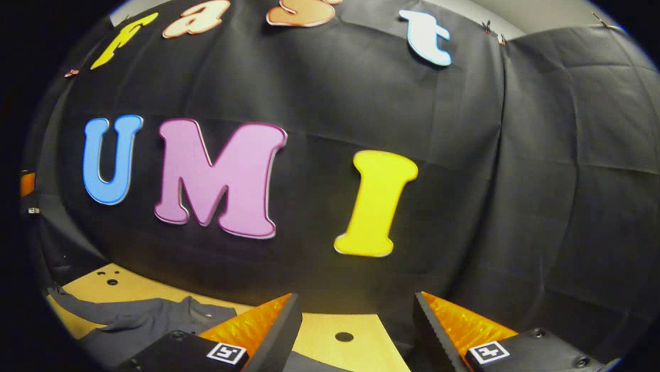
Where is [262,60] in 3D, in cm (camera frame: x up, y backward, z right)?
(35.8, -47.5, -17.8)

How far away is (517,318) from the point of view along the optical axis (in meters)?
0.333

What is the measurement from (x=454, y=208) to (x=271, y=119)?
56.4 cm

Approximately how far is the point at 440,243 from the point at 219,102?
2.437 feet

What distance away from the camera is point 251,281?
573 mm

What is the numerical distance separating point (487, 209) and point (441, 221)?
15.9 cm

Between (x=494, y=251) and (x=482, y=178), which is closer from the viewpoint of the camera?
(x=494, y=251)

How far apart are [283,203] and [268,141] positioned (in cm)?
16.4

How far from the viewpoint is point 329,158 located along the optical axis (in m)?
0.527

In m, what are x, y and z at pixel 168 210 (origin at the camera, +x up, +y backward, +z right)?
(-0.063, -0.492, -0.435)

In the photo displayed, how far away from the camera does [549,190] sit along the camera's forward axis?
394mm

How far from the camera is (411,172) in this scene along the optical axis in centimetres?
55.1

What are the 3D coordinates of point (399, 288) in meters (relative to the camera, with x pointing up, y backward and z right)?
(-0.364, -0.624, 0.213)

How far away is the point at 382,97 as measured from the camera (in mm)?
522

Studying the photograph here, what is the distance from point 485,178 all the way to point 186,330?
102.2 centimetres

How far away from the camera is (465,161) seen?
1.881ft

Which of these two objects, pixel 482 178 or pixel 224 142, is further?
pixel 482 178

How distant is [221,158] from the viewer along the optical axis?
48.8 cm

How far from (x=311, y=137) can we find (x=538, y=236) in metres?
0.646

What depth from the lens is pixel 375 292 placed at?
61.9 cm
